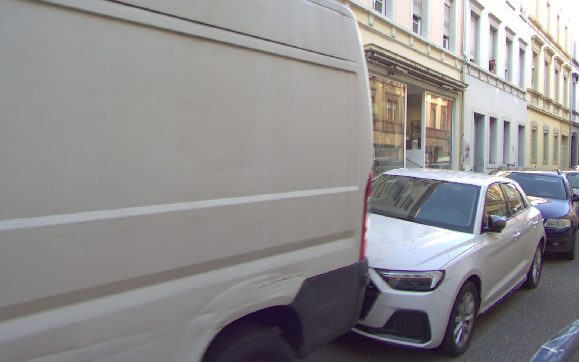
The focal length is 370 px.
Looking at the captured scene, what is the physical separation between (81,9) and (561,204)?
761 centimetres

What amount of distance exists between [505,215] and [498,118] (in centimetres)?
1429

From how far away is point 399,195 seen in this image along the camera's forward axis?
418cm

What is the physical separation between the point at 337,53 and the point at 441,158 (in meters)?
13.1

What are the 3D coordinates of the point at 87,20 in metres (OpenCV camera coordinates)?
(-0.64, -0.49, 1.09)

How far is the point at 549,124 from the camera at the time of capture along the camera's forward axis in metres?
22.7

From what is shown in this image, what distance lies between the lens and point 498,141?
53.9 ft

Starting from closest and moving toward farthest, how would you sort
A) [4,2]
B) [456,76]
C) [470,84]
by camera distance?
[4,2] < [456,76] < [470,84]

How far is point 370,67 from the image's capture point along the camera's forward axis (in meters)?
2.39

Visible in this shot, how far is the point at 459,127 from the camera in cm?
1338

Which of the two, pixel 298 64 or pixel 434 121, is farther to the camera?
pixel 434 121

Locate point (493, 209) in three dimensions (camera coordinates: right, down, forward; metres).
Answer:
(2.02, 0.27, 3.85)

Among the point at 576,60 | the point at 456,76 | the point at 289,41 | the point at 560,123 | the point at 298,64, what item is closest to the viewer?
the point at 289,41

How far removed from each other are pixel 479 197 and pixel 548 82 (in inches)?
960

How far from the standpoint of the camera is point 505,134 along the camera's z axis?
1686 cm

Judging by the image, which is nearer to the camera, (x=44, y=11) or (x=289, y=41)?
(x=44, y=11)

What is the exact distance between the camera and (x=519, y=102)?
18.4m

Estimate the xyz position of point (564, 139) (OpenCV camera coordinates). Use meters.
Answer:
(18.01, -2.69, 25.58)

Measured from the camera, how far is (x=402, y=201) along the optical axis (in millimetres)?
4097

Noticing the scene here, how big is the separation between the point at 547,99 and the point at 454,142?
43.3 feet

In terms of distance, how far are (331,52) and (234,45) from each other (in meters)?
0.54

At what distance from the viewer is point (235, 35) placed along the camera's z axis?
1373 millimetres

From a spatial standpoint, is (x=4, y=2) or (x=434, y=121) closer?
(x=4, y=2)
